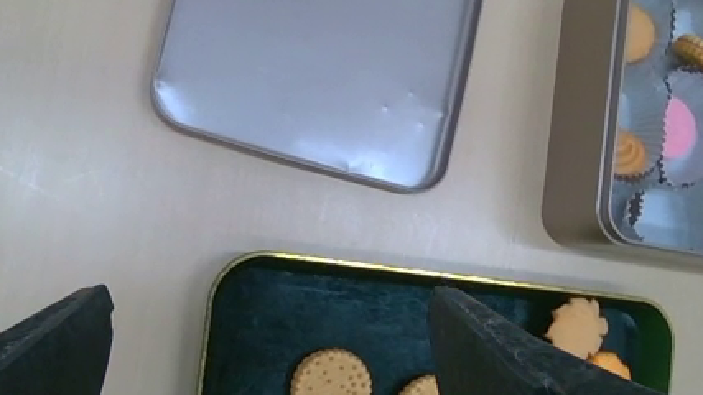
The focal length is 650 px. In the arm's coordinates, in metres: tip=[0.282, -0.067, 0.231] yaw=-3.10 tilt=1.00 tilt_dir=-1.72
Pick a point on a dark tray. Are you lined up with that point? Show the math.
Dark tray: pixel (280, 306)
Going straight down, the gripper lands at: (177, 290)
Error right in the image ~ 0.060 m
Error up in the image ~ -0.010 m
Image right, in the arm's axes = (cos(yaw), sin(yaw)) = (cos(-3.10), sin(-3.10)) = (-0.999, -0.042)
Image up, in the arm's axes = (-sin(yaw), cos(yaw)) = (0.042, -0.999)
Move = error right * image right + error up * image up = 0.060 * (-0.999, -0.042) + (-0.010) * (0.042, -0.999) = (-0.060, 0.007) m
Goal = tip + move = (0.282, -0.067) + (-0.060, 0.007) = (0.222, -0.060) m
Length of the move = sqrt((-0.060)**2 + 0.007**2) = 0.060 m
Lined up (within 0.02 m)? 0.060 >= 0.02, so no
